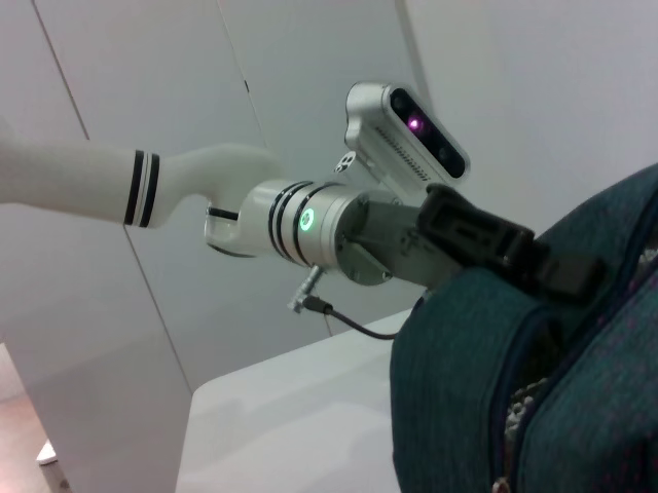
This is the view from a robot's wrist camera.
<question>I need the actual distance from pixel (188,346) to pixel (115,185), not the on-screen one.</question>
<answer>Roughly 0.99 m.</answer>
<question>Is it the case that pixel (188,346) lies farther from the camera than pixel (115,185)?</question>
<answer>yes</answer>
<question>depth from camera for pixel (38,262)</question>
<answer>About 1.34 m from the camera.</answer>
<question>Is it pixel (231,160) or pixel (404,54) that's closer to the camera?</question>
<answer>That's pixel (231,160).</answer>
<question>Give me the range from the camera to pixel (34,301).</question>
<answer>The depth is 1.35 m.</answer>
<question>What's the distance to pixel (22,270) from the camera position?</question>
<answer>The camera is 1.34 m from pixel (22,270).</answer>
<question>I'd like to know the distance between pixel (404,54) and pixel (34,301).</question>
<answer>Around 0.94 m, point to point.</answer>
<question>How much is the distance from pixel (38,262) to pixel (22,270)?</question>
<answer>The distance is about 0.04 m.</answer>
